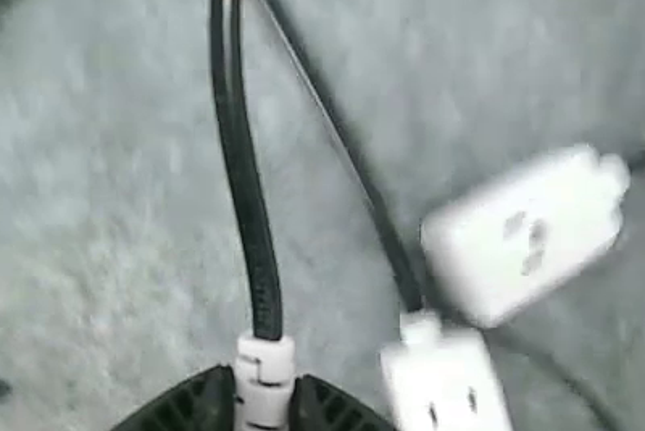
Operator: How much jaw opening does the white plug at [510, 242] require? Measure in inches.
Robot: 1.3
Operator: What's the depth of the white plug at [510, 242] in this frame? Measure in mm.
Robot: 197
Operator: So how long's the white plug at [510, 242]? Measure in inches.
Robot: 2.3
